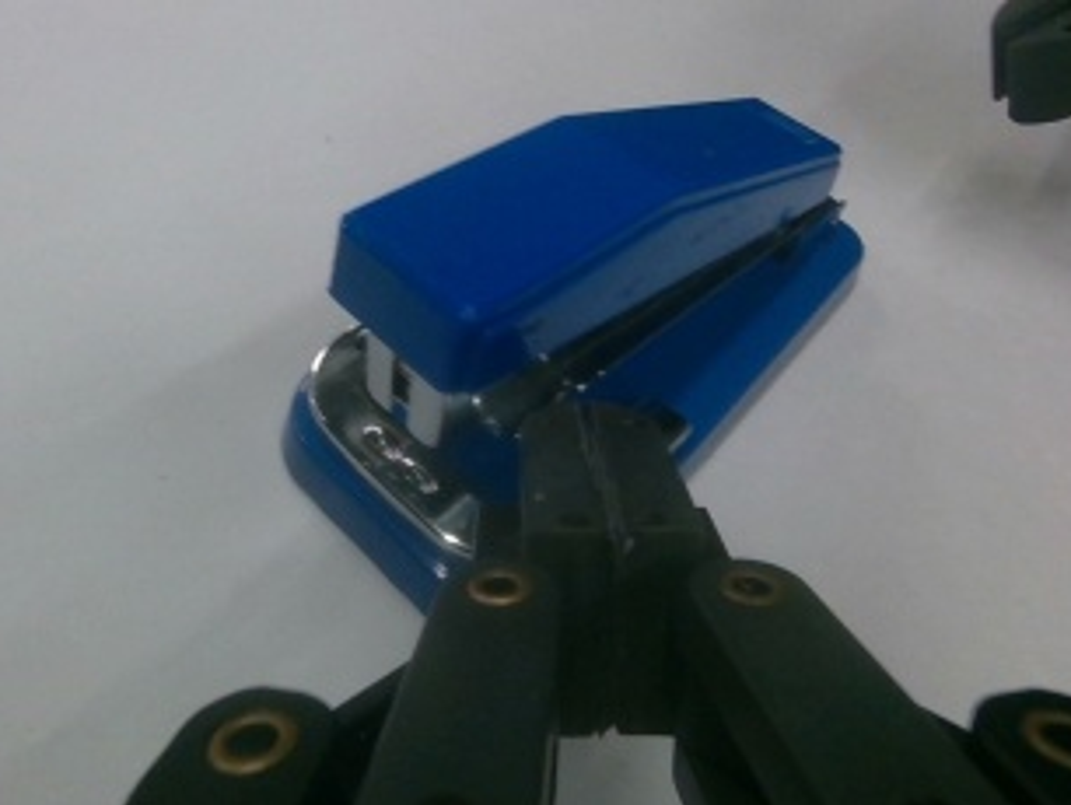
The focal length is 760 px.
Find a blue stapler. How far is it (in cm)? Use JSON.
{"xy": [614, 264], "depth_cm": 9.7}
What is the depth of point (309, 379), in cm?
12.5
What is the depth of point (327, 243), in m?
0.167
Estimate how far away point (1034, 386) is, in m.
0.171
